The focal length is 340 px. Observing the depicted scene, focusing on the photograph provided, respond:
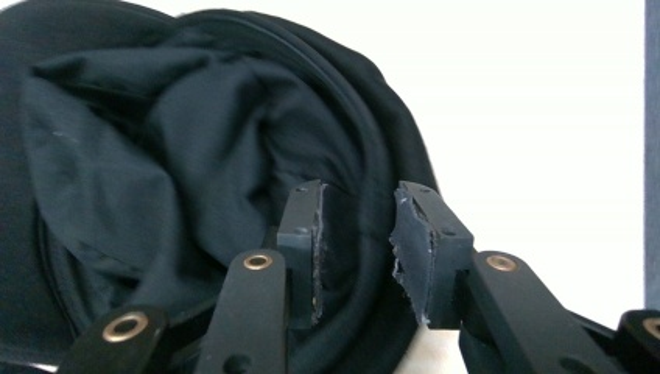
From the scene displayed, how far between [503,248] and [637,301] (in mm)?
61

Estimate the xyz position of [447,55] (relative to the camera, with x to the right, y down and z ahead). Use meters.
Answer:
(0.070, -0.078, 0.199)

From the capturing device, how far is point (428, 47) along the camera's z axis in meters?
0.20

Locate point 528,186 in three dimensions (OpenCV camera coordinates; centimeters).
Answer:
(10.4, 0.0, 17.6)

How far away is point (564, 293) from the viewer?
0.16 meters

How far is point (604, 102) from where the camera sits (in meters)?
0.18

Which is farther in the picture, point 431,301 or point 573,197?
point 573,197

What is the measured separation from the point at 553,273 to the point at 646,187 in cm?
6.2

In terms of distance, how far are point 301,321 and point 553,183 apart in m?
0.16

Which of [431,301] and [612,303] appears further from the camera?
[612,303]

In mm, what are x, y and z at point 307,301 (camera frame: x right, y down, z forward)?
(-5, 26, 77)

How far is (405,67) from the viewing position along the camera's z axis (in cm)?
20.3

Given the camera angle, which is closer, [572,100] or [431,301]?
[431,301]

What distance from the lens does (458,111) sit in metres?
0.19

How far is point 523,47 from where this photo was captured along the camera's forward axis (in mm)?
191

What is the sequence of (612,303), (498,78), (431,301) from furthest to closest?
(498,78) → (612,303) → (431,301)

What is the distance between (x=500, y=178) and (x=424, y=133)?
0.05 metres

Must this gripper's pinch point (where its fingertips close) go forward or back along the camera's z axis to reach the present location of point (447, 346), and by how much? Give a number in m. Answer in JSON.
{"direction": "forward", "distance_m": 0.056}

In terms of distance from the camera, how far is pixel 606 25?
0.603 ft

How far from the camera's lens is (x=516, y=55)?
191 mm

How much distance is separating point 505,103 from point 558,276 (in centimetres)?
9.4

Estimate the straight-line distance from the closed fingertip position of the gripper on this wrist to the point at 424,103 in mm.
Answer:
110

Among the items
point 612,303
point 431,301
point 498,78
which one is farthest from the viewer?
point 498,78

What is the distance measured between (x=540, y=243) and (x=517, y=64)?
100mm

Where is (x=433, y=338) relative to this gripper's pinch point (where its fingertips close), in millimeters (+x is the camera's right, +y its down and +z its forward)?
(44, 70, 58)

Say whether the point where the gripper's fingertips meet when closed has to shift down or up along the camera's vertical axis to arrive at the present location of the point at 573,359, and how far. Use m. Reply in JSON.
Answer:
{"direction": "down", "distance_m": 0.018}

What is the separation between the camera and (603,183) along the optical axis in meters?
0.17
